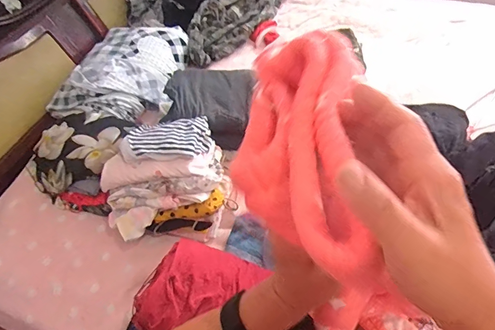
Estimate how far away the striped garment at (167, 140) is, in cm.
94.8
